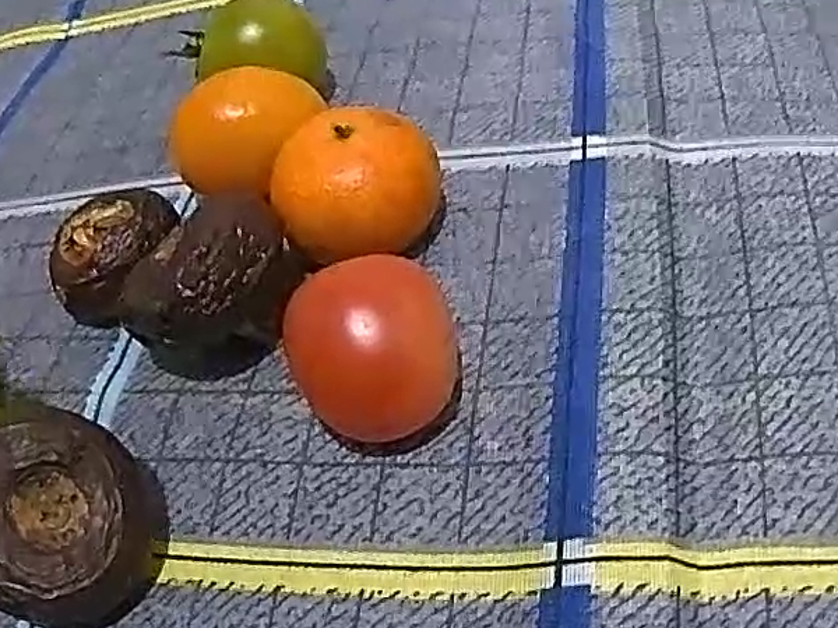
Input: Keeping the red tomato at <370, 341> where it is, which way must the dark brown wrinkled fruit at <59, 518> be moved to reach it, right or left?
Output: right
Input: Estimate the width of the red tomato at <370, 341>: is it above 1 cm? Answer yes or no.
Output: yes
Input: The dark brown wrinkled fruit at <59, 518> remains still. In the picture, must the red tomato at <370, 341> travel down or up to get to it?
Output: down
